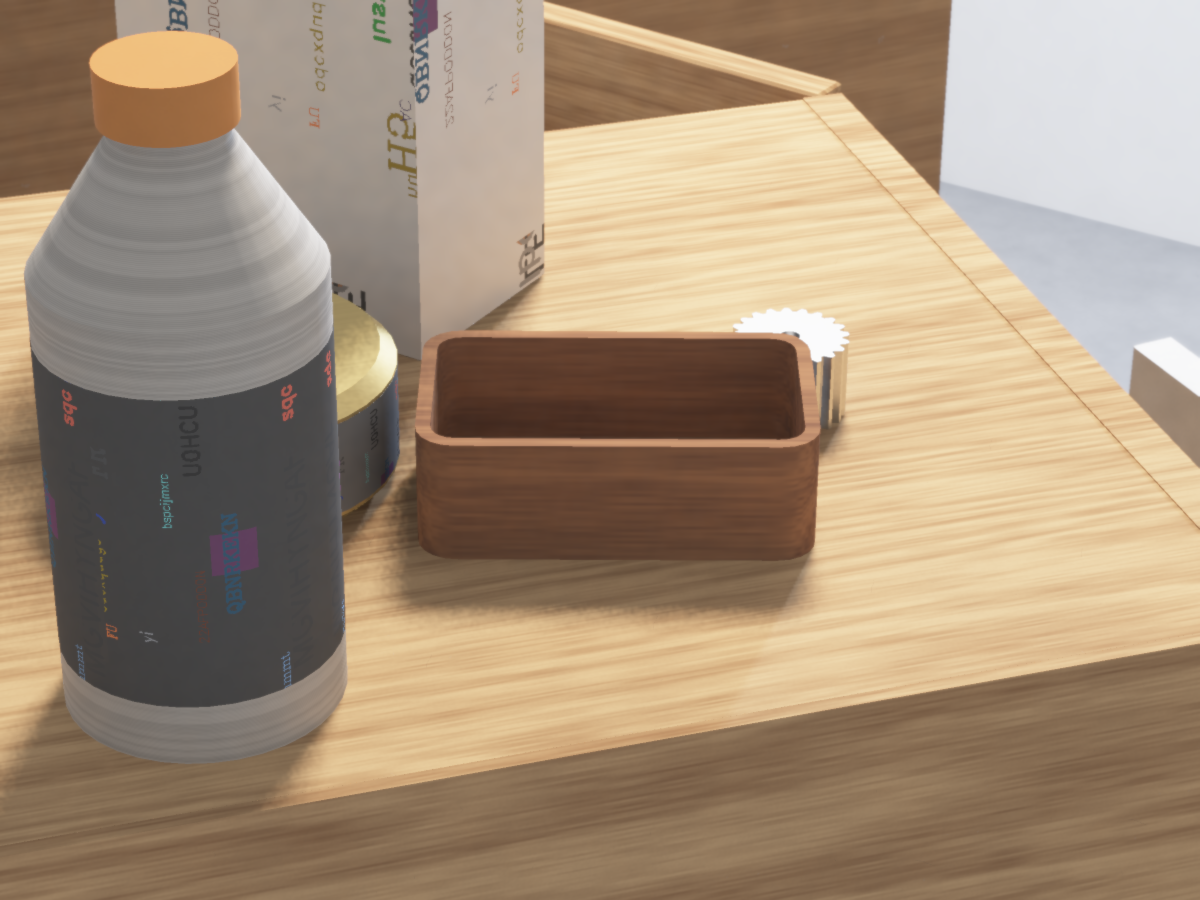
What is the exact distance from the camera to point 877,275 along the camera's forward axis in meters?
0.89

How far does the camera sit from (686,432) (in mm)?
802

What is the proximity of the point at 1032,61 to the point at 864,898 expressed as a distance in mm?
3156

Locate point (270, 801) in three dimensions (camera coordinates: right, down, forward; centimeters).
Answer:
(-7.1, 7.6, 67.0)

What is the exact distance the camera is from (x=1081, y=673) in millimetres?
719

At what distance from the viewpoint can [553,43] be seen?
41.67 inches

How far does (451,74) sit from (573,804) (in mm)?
219

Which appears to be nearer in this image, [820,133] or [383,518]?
[383,518]

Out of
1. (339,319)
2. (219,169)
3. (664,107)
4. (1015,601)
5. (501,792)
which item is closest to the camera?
(219,169)

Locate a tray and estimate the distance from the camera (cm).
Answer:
(617, 476), 74.4 cm

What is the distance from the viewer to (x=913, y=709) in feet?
2.33

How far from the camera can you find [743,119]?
38.78 inches

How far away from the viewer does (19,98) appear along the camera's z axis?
132.3 cm

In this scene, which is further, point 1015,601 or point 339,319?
point 339,319

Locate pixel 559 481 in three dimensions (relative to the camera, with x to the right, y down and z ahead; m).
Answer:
(-0.010, 0.008, 0.745)

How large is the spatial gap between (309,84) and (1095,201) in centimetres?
310.0

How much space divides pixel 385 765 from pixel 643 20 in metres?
0.81

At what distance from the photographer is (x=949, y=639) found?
28.60 inches
